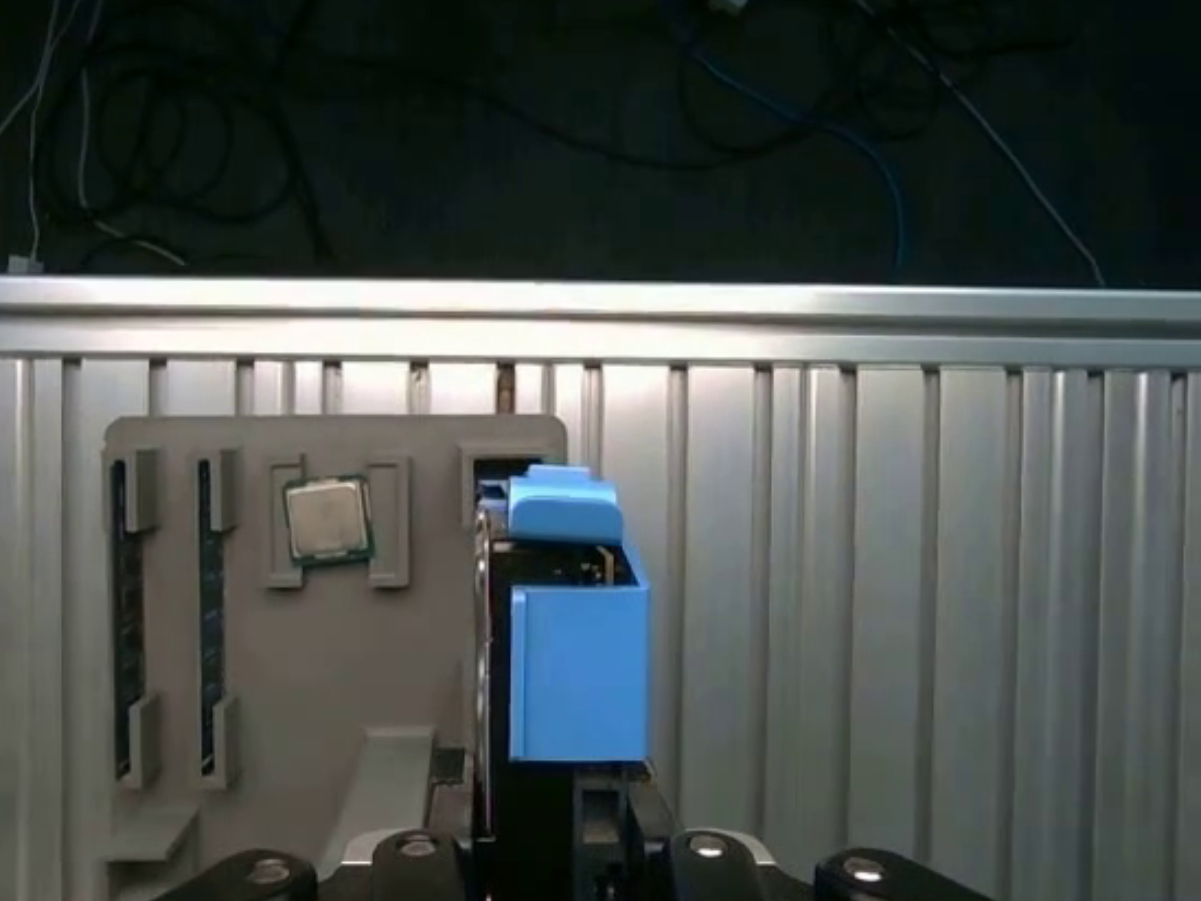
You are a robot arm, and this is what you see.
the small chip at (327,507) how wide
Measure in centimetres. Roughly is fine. 4
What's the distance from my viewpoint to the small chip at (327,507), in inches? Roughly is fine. 15
